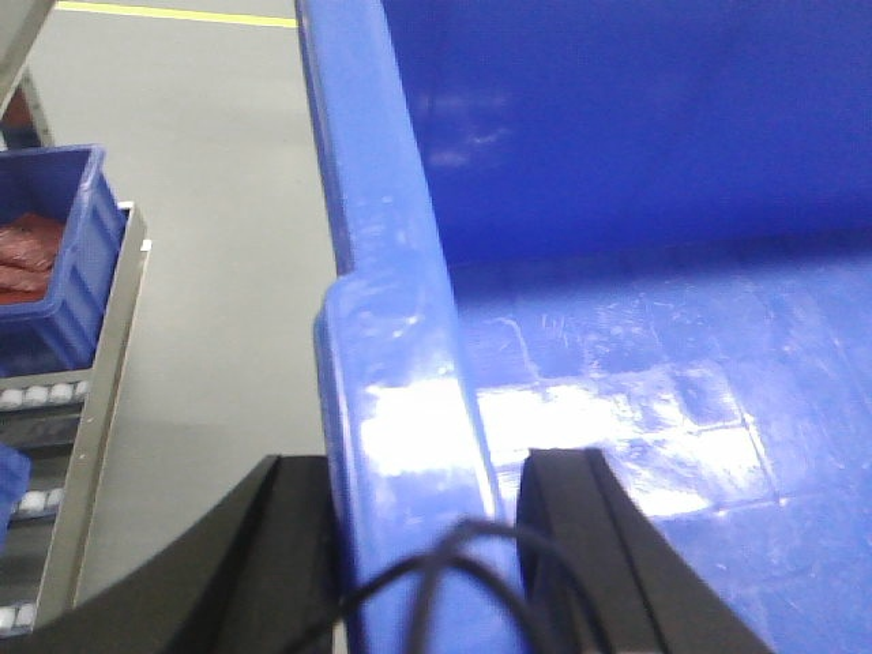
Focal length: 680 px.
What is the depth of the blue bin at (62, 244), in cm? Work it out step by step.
True size ≈ 34.8 cm
Endpoints: (62, 147), (62, 369)
Size in pixels = 369 − 147 = 222 px
Depth = focal length × true size / size in pixels = 680 × 34.8 / 222 = 106.6 cm
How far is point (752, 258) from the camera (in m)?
0.36
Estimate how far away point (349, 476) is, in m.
0.10
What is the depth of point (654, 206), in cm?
32.0
